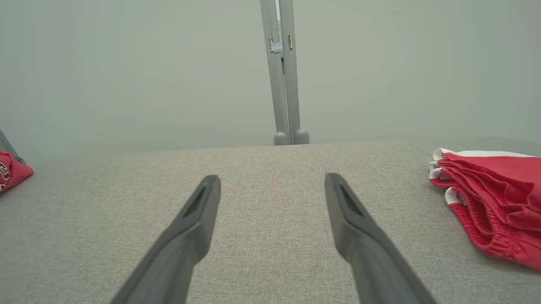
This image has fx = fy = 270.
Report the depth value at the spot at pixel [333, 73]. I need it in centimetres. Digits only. 64.2
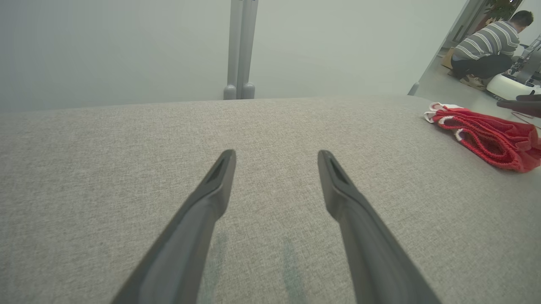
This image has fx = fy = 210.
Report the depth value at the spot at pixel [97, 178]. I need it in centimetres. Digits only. 15.2
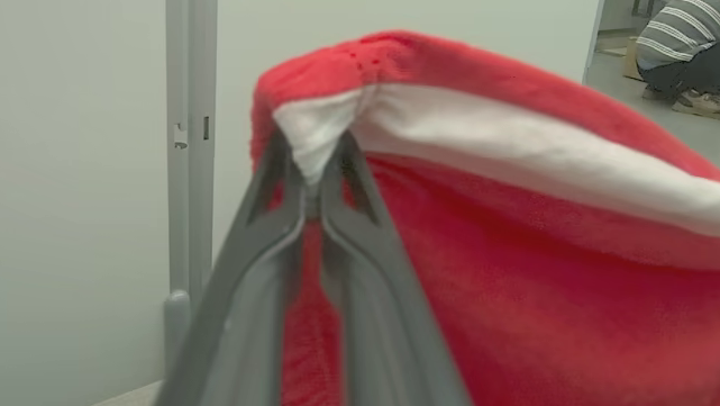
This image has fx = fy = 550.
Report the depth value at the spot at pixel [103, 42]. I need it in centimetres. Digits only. 56.6
